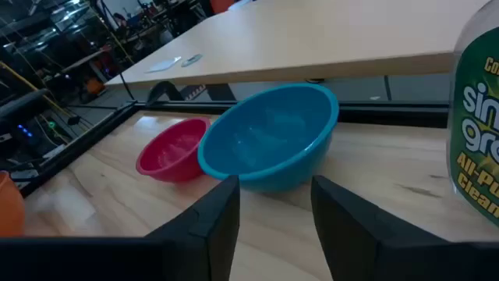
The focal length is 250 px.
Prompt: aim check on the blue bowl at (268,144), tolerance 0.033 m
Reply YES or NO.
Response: NO.

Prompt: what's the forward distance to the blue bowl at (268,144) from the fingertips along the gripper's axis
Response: The blue bowl at (268,144): 20.8 cm.

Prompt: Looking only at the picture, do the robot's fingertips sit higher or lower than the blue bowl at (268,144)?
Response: The robot's fingertips are lower in the picture.

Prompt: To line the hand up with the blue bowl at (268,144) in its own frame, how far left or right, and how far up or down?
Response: It's 1.2 cm right and 6.3 cm down.

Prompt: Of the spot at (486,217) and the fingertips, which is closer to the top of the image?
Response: The fingertips are closer to the top edge than the spot at (486,217).

